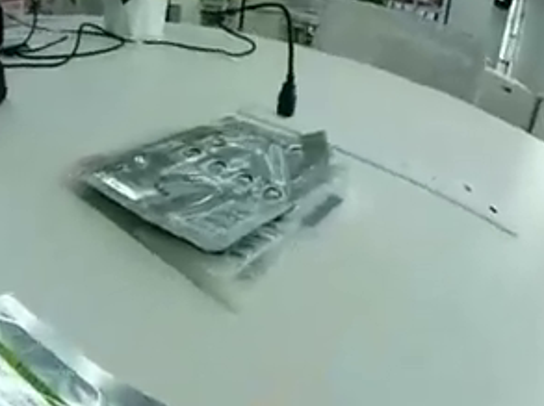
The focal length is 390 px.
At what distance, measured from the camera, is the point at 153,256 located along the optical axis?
0.194 meters

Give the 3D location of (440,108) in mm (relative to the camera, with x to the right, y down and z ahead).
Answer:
(299, -166, 628)

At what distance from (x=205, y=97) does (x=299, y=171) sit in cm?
22.0

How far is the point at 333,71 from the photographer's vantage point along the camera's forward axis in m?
0.686

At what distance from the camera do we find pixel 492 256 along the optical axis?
0.256 metres

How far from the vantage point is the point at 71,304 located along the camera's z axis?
15.6cm

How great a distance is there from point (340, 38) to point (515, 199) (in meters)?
0.746

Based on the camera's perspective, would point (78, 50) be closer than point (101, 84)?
No

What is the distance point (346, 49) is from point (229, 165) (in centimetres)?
84.3

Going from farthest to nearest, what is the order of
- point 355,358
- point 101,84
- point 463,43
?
point 463,43 > point 101,84 > point 355,358

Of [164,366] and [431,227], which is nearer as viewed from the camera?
[164,366]

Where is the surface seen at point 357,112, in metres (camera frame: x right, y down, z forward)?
(0.110, -0.114, 0.480)

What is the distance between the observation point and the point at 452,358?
171 millimetres

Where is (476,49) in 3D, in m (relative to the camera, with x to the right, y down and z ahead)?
(0.526, -0.385, 0.833)

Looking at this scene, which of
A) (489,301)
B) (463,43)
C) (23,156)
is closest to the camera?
(489,301)

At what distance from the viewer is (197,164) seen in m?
0.250

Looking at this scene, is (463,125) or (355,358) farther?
(463,125)

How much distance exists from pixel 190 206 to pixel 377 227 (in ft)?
0.411

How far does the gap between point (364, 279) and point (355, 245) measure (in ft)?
0.097

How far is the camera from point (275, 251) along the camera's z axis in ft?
0.706

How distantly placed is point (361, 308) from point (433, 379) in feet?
0.169

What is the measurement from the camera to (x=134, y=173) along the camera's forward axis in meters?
0.236

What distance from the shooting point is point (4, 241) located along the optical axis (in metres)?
0.180
